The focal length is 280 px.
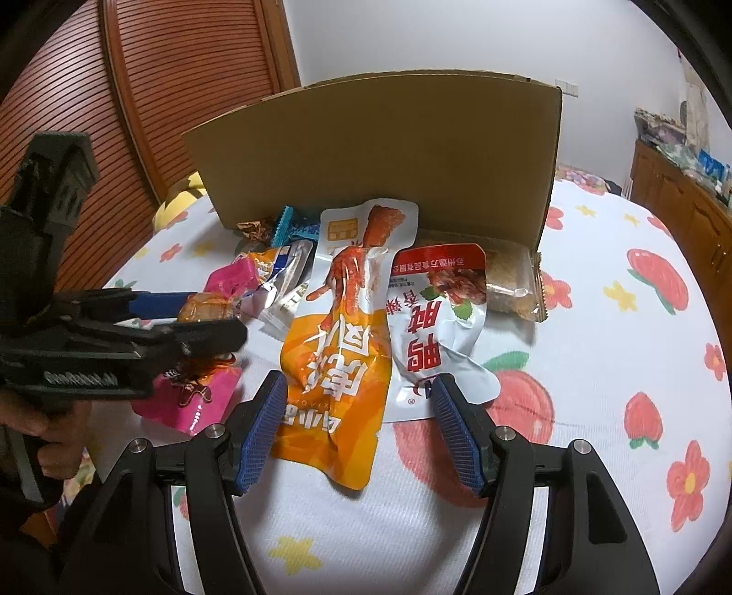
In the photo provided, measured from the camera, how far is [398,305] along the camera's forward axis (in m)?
0.151

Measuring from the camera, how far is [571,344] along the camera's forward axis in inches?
5.00

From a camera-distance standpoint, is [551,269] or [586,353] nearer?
[586,353]

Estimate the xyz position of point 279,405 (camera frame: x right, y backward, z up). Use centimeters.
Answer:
(-3.2, -10.6, -4.1)

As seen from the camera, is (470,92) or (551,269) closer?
(470,92)

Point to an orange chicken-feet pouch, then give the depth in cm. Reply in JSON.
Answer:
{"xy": [339, 366], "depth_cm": 12.1}

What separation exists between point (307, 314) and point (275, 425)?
68 millimetres

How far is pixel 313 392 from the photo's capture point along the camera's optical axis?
117 millimetres

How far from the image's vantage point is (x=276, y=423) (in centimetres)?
10.1

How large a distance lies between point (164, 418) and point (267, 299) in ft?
0.354

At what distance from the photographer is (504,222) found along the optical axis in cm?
16.1

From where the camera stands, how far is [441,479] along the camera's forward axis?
0.325 ft

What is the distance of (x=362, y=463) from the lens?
0.097m

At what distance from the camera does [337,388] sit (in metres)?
0.117

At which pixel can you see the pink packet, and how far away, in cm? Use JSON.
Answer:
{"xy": [192, 398], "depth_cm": 12.0}

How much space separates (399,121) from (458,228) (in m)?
0.082

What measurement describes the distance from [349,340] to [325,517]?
8.3 cm

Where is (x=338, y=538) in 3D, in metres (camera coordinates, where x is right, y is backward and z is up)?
(-0.008, -0.087, -0.098)

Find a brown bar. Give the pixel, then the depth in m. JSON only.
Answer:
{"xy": [508, 284], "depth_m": 0.141}

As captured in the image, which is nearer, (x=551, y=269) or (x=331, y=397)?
(x=331, y=397)
